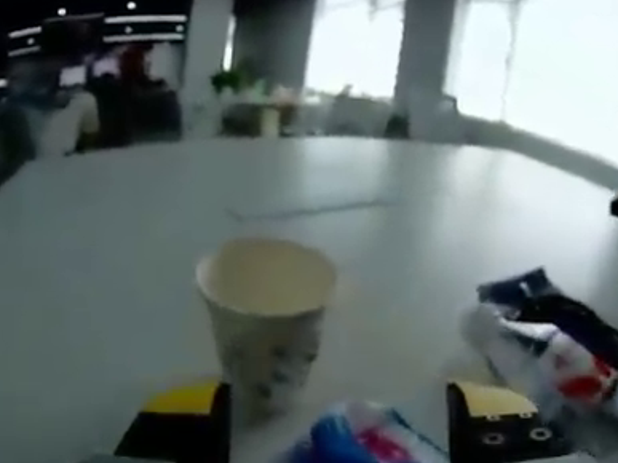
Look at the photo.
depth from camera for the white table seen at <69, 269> about 28.3 cm
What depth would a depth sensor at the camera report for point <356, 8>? about 336.0 cm
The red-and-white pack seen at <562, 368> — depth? about 14.3 cm
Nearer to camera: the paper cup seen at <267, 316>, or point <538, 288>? the paper cup seen at <267, 316>
